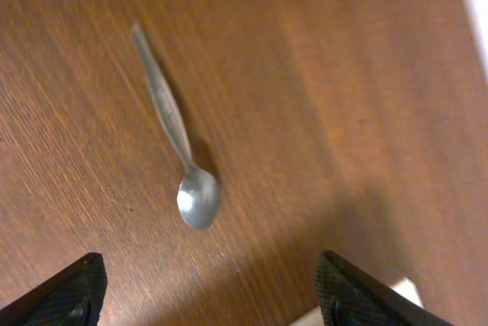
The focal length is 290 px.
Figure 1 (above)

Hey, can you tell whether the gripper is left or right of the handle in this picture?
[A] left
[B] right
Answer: B
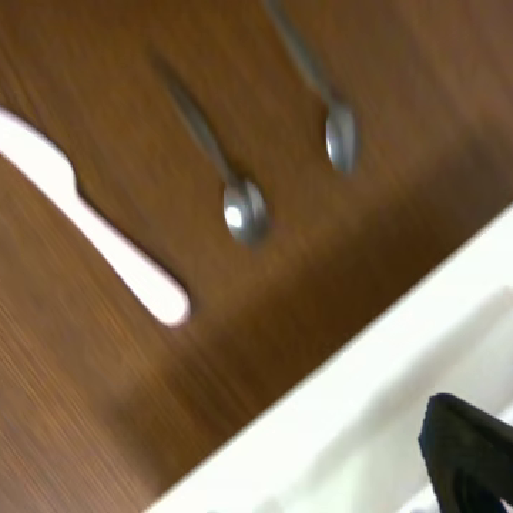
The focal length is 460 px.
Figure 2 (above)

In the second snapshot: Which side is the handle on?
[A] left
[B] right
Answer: A
